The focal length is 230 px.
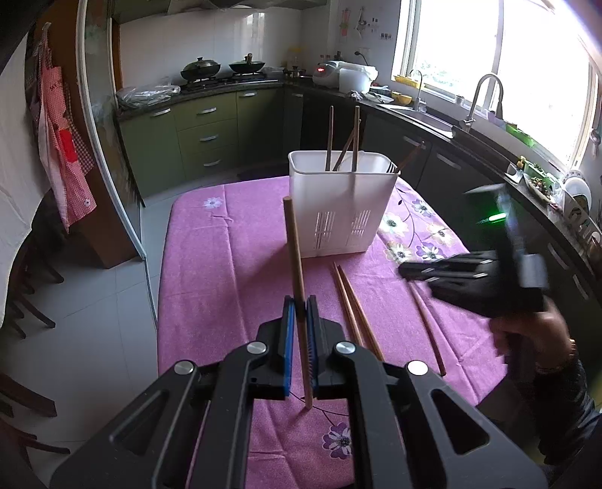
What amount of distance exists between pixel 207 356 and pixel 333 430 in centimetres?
18.0

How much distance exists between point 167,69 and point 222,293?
2080mm

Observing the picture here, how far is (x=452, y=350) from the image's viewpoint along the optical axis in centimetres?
26.6

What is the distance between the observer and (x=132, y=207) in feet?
4.10

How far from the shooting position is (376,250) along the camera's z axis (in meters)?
0.40

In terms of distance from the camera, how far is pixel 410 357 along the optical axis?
0.868 ft

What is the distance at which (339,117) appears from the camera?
1213mm

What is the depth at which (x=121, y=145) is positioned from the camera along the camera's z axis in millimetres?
1160

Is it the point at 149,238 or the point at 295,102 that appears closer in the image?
the point at 149,238

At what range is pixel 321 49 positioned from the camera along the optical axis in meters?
1.52

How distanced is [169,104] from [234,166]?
0.80 metres

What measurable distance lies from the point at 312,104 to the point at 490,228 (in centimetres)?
154.5

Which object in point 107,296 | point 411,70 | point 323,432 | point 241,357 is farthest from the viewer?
point 411,70

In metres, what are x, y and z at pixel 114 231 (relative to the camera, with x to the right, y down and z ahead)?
(-1.046, -0.086, 1.007)

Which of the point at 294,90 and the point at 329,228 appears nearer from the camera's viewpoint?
the point at 329,228

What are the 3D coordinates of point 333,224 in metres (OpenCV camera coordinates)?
(0.050, -0.031, 0.328)

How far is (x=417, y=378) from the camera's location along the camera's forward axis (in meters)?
0.06

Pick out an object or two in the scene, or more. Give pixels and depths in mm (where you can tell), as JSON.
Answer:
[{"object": "pale wooden chopstick", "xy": [295, 263]}, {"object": "purple floral tablecloth", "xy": [211, 271], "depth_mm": 347}, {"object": "darker chopstick", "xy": [428, 331], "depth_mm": 291}, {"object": "white utensil holder", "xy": [341, 211], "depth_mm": 310}]
